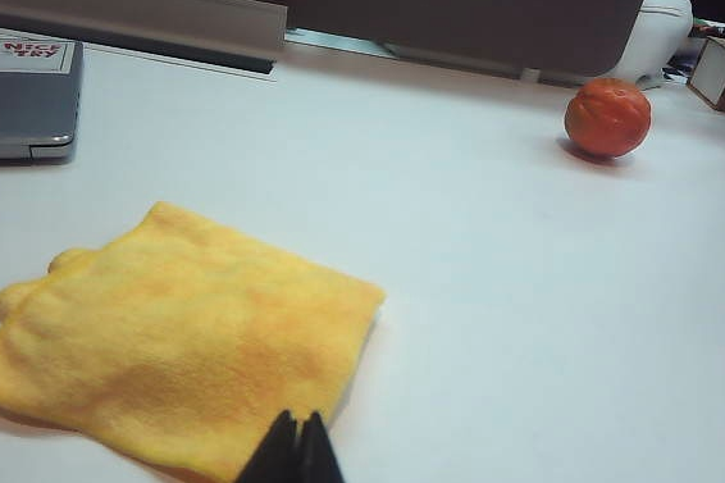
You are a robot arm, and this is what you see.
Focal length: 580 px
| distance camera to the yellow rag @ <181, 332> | 26.4 cm |
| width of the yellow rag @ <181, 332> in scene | 16.3 cm |
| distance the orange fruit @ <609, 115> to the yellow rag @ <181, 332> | 44.1 cm |
